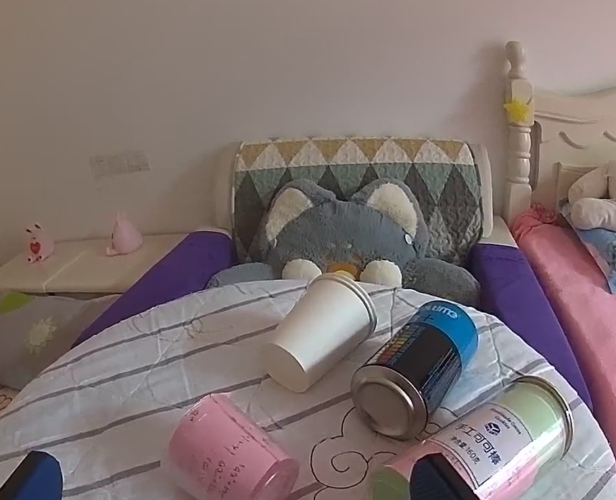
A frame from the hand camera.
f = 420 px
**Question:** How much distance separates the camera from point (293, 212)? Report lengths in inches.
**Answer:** The distance from the camera to point (293, 212) is 40.2 inches.

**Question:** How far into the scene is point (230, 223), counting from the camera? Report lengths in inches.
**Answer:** In camera coordinates, point (230, 223) has a depth of 45.5 inches.

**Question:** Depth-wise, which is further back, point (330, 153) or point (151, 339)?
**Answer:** In this photo, of point (330, 153) and point (151, 339), the more distant one is point (330, 153).

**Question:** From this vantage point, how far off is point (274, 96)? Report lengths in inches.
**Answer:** Point (274, 96) is at a depth of 47.8 inches.

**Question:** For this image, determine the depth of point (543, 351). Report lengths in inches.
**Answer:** From the viewpoint of this photo, point (543, 351) is 23.0 inches away.

